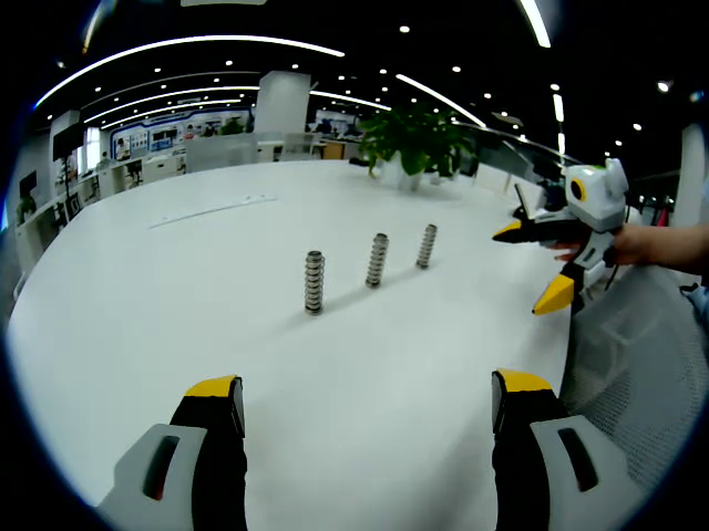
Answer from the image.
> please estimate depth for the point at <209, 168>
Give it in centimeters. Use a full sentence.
The point at <209, 168> is at a depth of 102.6 cm.
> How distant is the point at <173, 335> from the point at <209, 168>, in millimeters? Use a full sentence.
A string stretched from the point at <209, 168> to the point at <173, 335> would measure 1282 mm.
